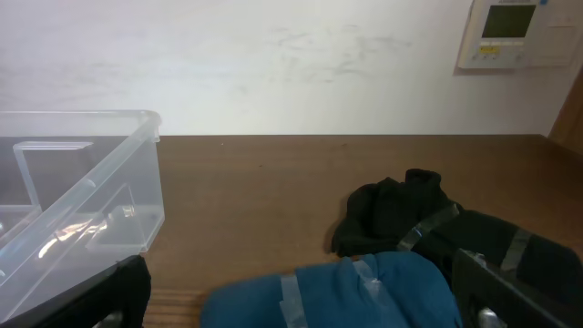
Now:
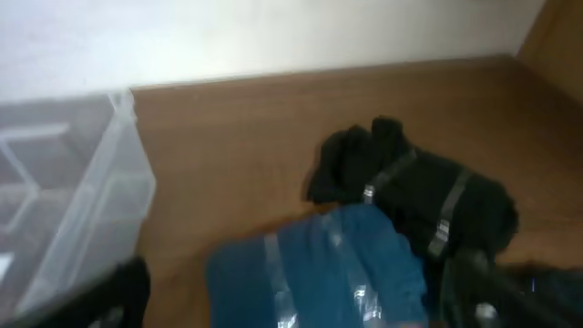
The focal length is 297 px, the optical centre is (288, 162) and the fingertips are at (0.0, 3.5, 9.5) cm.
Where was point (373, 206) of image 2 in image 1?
[414, 253]
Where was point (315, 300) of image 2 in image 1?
out of view
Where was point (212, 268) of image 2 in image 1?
[210, 306]
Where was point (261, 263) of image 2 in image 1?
[275, 303]
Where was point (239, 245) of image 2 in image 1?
[248, 283]
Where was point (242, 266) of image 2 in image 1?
[250, 305]
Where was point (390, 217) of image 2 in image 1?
[437, 265]
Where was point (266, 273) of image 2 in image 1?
[280, 315]
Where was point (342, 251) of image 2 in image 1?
[379, 300]
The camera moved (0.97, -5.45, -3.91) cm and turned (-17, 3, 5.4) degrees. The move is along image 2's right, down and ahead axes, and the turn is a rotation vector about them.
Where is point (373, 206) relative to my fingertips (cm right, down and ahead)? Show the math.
In image 1: (414, 253)
Lens distortion: small
Corrected for the turn = (414, 253) rotated by (17, -3, -5.4) degrees = (395, 151)
Disparity in y = 151 - 206 = -55 px
Pixels from centre = 151 - 162 = -11 px
Depth = (focal length · move down - pixels from centre · move ahead) / disparity = (297 · (-5.45) - (-11) · (-3.91)) / (-55) = (-1618.65 - 43.01) / (-55) = -1661.66 / (-55) = 30.2 cm
Right of the camera = (x - centre x) · depth / focal length = (373 - 288) · 30.2 / 297 = 8.6 cm
Down from the camera = (y - centre y) · depth / focal length = (206 - 162) · 30.2 / 297 = 4.5 cm
Offset = (right, down, depth) - fingertips = (8.6, 4.5, 30.2) - (0.0, 3.5, 9.5) = (8.6, 1.0, 20.7) cm
If I closed now, would that point be between the fingertips? no
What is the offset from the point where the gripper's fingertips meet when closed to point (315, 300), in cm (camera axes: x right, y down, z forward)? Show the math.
In image 1: out of view, so can't triangulate
Depth ≈ 23.4 cm
Right of the camera = (x - centre x) · depth / focal length = (315 - 288) · 23.4 / 297 = 2.1 cm
Down from the camera = (y - centre y) · depth / focal length = (300 - 162) · 23.4 / 297 = 10.9 cm
Offset = (right, down, depth) - fingertips = (2.1, 10.9, 23.4) - (0.0, 3.5, 9.5) = (2.1, 7.4, 13.9) cm
If I closed now, would that point be between the fingertips? no
